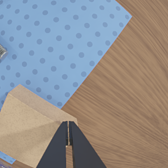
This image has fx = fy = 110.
What's the straight distance from pixel 116,139 over to the box at 26,126?
a) 180 millimeters
b) 558 millimeters
c) 317 millimeters
d) 102 millimeters
a) 180 millimeters

Please report the distance between the lens and the box at 26,126.
a) 60 millimeters
b) 125 millimeters
b) 125 millimeters

From where this photo was taken, how far away is pixel 101,69?
a) 167 millimeters
b) 107 millimeters
a) 167 millimeters

how much further is pixel 116,139 than pixel 147,15 from the cam
a) 58 millimeters
b) 35 millimeters
a) 58 millimeters

Looking at this photo, what's the depth of pixel 46,3?
a) 63 millimeters
b) 124 millimeters
b) 124 millimeters

